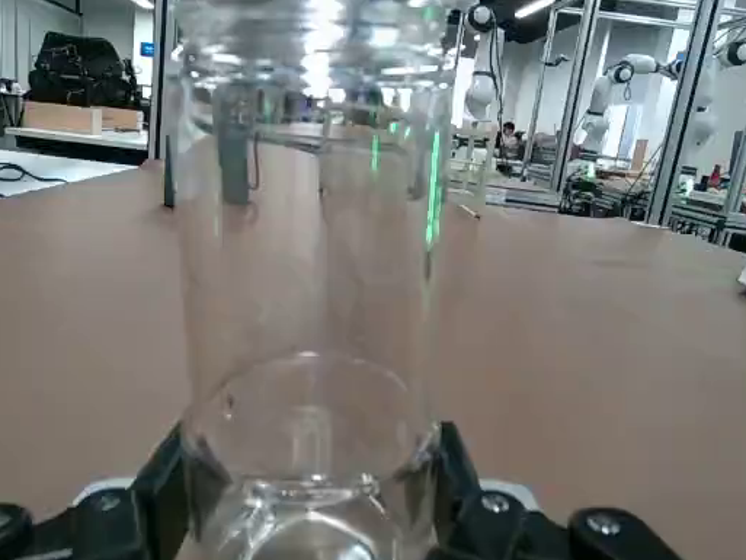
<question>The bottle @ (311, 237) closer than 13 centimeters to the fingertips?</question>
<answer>yes</answer>
